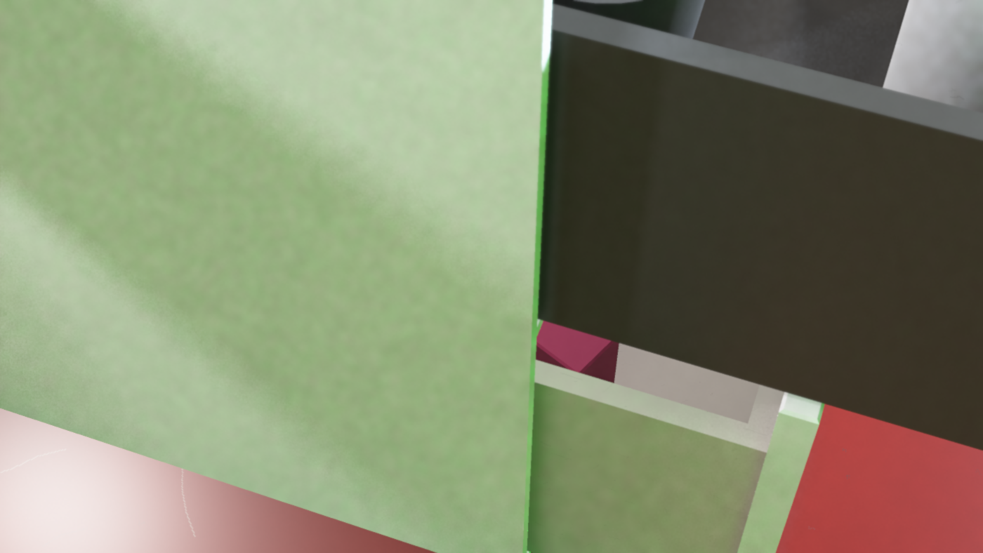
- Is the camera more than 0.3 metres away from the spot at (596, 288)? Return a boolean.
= True
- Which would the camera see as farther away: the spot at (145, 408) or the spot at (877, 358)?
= spot at (145, 408)
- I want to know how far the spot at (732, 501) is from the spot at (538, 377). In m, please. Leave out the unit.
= 0.078
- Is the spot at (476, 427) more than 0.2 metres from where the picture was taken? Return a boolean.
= True
